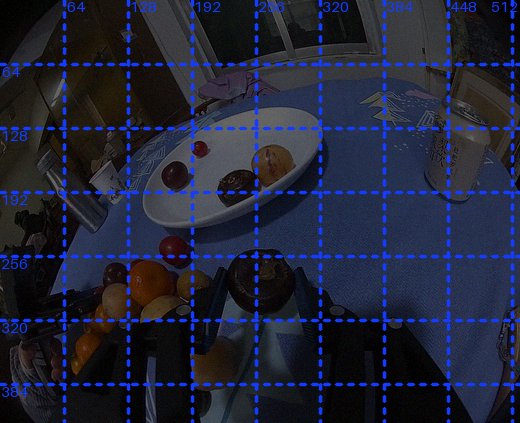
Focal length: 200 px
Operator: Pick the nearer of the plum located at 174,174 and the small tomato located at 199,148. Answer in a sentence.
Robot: Comparing how far the plum located at 174,174 and the small tomato located at 199,148 are from the camera, the nearer is the plum.
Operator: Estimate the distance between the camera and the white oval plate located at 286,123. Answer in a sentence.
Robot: The camera is separated from the white oval plate located at 286,123 by 276 mm.
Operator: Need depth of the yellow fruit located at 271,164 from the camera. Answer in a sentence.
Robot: From where the picture was taken, the yellow fruit located at 271,164 is about 188 mm away.
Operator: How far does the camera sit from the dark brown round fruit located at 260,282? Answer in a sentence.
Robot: The depth of the dark brown round fruit located at 260,282 is 109 mm.
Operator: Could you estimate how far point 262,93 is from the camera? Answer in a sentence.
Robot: From where the picture was taken, point 262,93 is about 766 mm away.
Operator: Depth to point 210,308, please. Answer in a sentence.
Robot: The z-distance from the camera to point 210,308 is 80 mm.
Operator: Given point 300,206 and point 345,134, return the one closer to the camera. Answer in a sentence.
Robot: In this photo, of point 300,206 and point 345,134, the one closer to the camera is point 300,206.
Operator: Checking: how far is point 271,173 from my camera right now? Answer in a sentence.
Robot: Point 271,173 appears at a camera distance of 190 mm.
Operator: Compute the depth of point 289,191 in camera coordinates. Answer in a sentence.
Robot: The estimated depth of point 289,191 from the camera is 211 mm.
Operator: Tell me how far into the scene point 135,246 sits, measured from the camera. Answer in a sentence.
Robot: From where the picture was taken, point 135,246 is about 245 mm away.
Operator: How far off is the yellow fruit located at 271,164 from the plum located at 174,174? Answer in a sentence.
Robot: In the real scene, the plum located at 174,174 and the yellow fruit located at 271,164 are separated by 146 mm, point to point.
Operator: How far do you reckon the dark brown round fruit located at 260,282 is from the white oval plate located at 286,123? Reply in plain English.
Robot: Straight-line distance, the dark brown round fruit located at 260,282 to the white oval plate located at 286,123: 249 mm.
